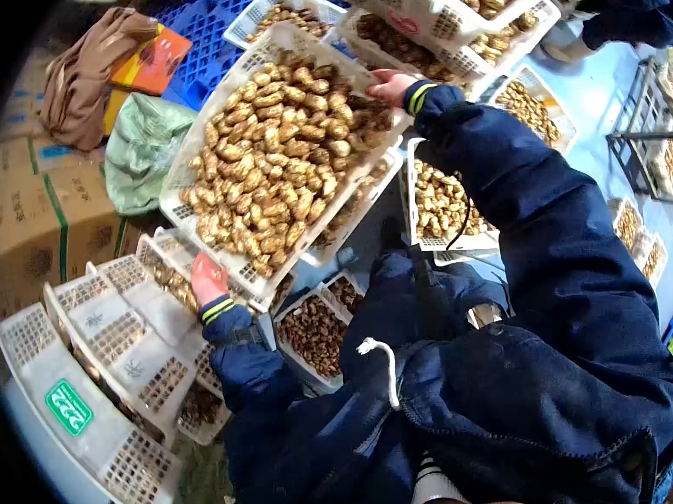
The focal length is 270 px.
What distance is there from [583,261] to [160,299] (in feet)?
2.459

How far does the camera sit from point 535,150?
20.6 centimetres

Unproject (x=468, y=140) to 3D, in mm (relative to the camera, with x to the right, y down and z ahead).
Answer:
(151, -134, 263)

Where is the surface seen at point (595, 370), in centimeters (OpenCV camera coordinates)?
(16.8, 8.3, 9.8)

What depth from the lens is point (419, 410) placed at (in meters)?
0.163

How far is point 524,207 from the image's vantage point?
21.9 cm

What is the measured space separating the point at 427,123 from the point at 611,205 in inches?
66.41

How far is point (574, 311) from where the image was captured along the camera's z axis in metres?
0.146

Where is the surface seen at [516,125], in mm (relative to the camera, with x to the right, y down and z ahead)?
(195, -145, 221)

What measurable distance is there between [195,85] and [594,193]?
5.381 feet

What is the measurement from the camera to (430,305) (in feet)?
1.496

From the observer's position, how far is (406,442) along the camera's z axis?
15.0 centimetres

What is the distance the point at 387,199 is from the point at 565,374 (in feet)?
3.867

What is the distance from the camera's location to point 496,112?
0.768ft

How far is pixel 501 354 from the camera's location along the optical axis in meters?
0.171

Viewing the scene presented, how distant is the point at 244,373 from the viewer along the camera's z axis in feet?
1.192
